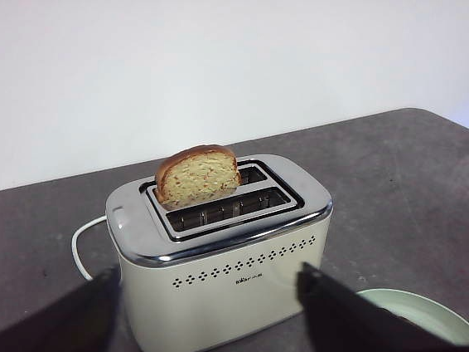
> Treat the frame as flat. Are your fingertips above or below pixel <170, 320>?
Above.
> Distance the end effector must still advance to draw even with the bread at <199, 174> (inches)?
12.2 inches.
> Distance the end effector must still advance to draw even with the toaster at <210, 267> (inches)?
8.4 inches.
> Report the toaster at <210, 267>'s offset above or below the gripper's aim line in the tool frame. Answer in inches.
Down: 4.9 inches.
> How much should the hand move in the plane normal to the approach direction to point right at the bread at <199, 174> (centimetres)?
Left: 1.3 centimetres; down: 5.5 centimetres.
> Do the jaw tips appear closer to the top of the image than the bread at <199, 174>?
No.
